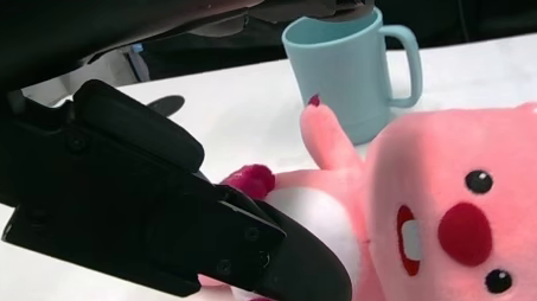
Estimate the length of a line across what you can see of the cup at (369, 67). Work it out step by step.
Physical size ≈ 9.5 cm
Endpoints: (299, 92), (418, 51)
Size in pixels = √((418 − 299)² + (92 − 51)²) = 126 px
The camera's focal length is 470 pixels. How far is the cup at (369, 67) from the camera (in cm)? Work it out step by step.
Distance = focal length × physical size ÷ size in pixels = 470 × 9.5 ÷ 126 = 35.4 cm
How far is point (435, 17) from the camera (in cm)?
87.2
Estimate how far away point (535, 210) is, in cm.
17.5
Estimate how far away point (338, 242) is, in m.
0.20
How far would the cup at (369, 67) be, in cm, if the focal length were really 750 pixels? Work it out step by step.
Distance = focal length × physical size ÷ size in pixels = 750 × 9.5 ÷ 126 = 56.5 cm
